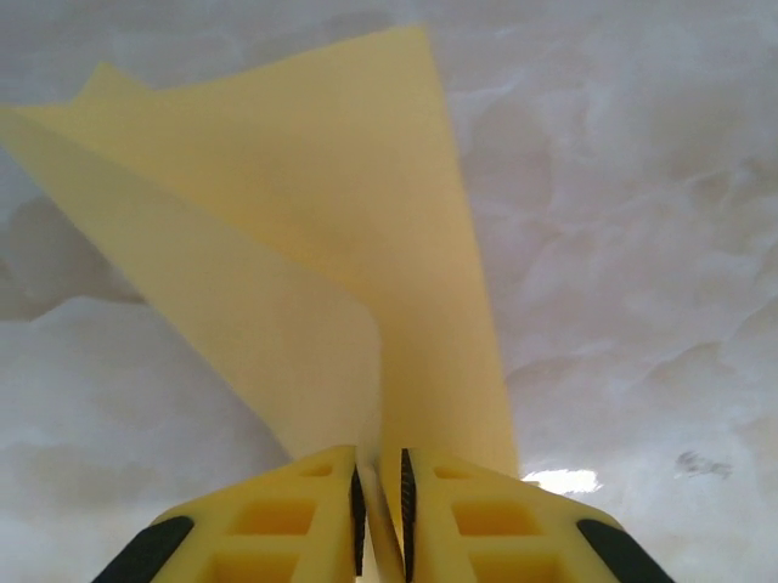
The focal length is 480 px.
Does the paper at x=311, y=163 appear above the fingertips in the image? Yes
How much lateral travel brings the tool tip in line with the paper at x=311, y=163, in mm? Left by 16 mm
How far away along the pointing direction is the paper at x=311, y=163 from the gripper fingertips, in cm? 3.9 cm
